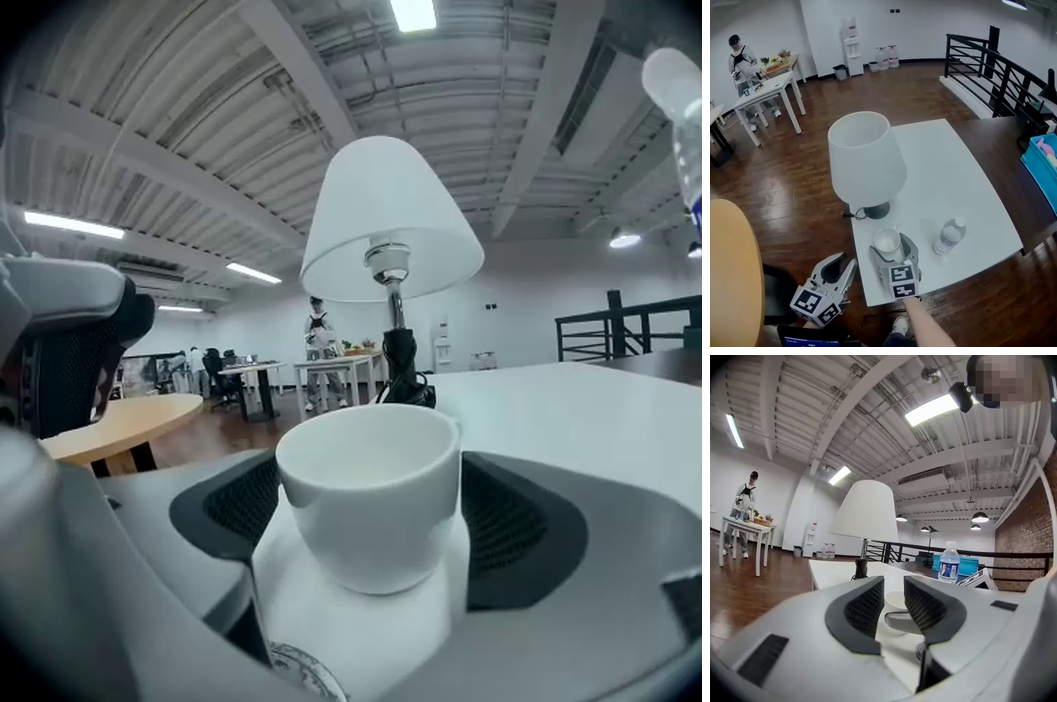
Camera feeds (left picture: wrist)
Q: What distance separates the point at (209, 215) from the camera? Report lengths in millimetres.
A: About 2188 millimetres from the camera.
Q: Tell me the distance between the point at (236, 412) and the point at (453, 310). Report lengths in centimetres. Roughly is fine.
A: That's roughly 390 centimetres.
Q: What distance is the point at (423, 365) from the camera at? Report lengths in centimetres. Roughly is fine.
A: Looks like 340 centimetres.
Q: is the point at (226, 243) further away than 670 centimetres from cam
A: No.
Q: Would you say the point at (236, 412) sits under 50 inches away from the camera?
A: No.
